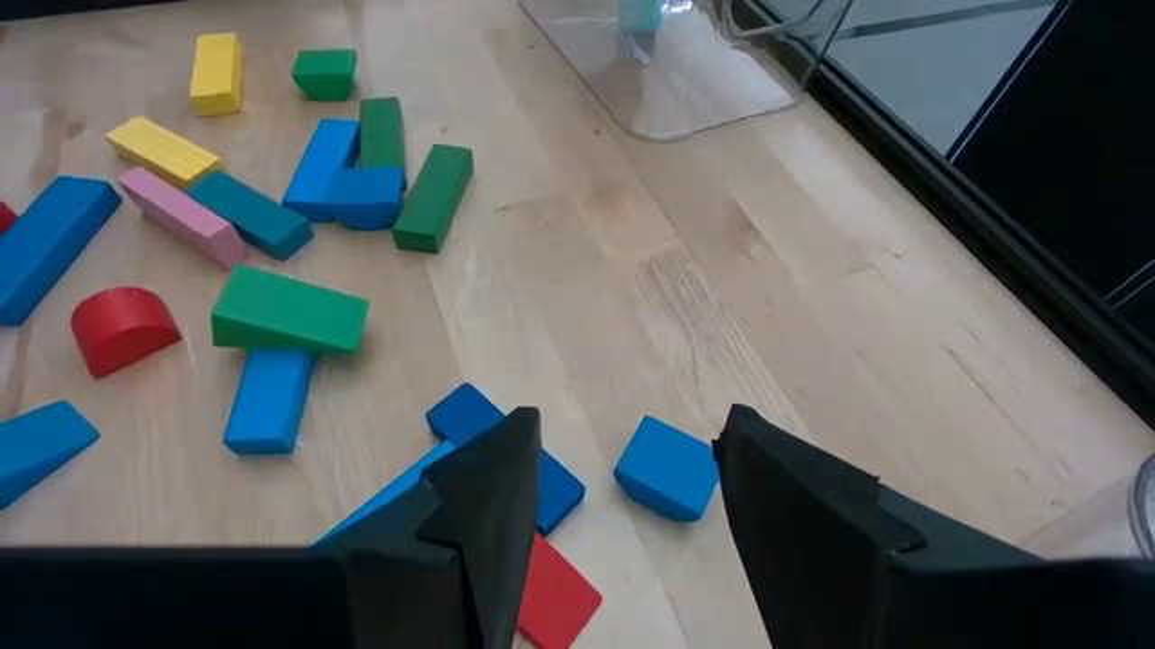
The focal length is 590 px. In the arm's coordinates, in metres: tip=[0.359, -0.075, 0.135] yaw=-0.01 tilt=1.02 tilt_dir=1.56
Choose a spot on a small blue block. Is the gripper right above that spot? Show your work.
Small blue block: at (668, 469)
Where the gripper would land: (609, 606)
Offset right in the picture ≈ 0.025 m
Offset up in the picture ≈ 0.046 m
Picture right, in the arm's axes = (cos(yaw), sin(yaw)) = (cos(-0.01), sin(-0.01)) = (1.000, -0.010)
Picture up, in the arm's axes = (-sin(yaw), cos(yaw)) = (0.010, 1.000)
Move = offset right × picture right + offset up × picture up = 0.025 × (1.000, -0.010) + 0.046 × (0.010, 1.000) = (0.025, 0.046) m
Goal = tip + move = (0.359, -0.075) + (0.025, 0.046) = (0.384, -0.029) m
Distance to move = √(0.025² + 0.046²) = 0.052 m
Lined up (within 0.02 m)? 0.052 ≥ 0.02, so no
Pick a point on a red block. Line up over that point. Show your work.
Red block: at (121, 321)
Where the gripper would land: (609, 606)
Offset right in the picture ≈ -0.218 m
Offset up in the picture ≈ 0.109 m
Picture right, in the arm's axes = (cos(yaw), sin(yaw)) = (cos(-0.01), sin(-0.01)) = (1.000, -0.010)
Picture up, in the arm's axes = (-sin(yaw), cos(yaw)) = (0.010, 1.000)
Move = offset right × picture right + offset up × picture up = -0.218 × (1.000, -0.010) + 0.109 × (0.010, 1.000) = (-0.217, 0.111) m
Goal = tip + move = (0.359, -0.075) + (-0.217, 0.111) = (0.142, 0.036) m
Distance to move = √((-0.217)² + 0.111²) = 0.244 m
Lined up before moving (within 0.02 m)? 0.244 ≥ 0.02, so no
